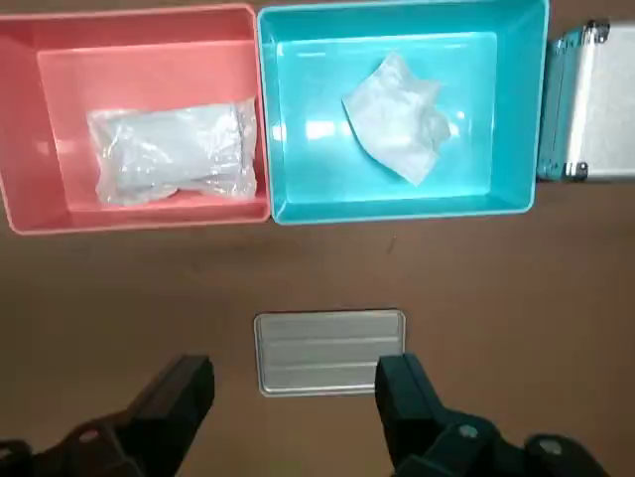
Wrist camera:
If someone accidentally deleted half the image and the wrapped mask vanished, which half went, left or right? Answer: left
To centre the pink box seen at (129, 214), which direction would be productive to pan, right or left? Answer: left
Suppose the robot wants the wrapped mask dead centre in its view. Should it rotate the camera right or left? Answer: left
